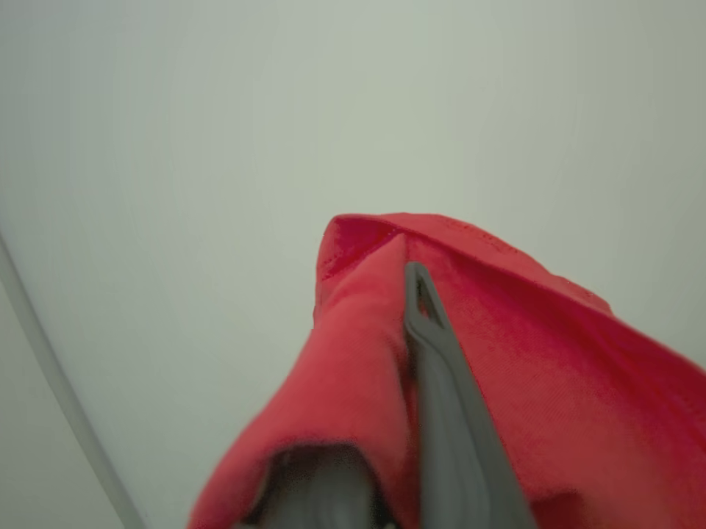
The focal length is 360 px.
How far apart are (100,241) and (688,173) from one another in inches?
35.18

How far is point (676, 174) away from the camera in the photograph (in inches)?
16.51

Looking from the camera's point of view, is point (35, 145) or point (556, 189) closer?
point (556, 189)

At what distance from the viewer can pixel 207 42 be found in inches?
21.44

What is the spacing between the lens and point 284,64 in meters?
0.523

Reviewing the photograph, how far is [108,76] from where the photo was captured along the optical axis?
59.1 cm

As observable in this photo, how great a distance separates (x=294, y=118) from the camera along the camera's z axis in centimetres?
53.3

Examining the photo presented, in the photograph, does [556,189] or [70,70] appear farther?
[70,70]

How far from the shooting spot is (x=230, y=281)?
23.74 inches

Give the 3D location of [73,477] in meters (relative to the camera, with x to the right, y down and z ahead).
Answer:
(-0.519, 0.398, 0.693)

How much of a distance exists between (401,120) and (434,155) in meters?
0.068

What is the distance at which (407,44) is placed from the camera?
1.564 feet

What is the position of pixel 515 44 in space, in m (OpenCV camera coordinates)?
(0.209, -0.284, 0.443)

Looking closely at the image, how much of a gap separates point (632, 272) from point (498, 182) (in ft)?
0.702

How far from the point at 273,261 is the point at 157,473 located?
0.481 m

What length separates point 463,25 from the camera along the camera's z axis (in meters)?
0.455

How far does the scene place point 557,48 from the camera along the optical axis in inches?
16.98

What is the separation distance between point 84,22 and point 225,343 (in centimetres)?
55.8

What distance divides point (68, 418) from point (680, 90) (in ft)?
3.575

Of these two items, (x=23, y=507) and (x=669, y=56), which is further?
(x=23, y=507)

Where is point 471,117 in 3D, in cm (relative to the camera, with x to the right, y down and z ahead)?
(16.0, -19.7, 47.1)
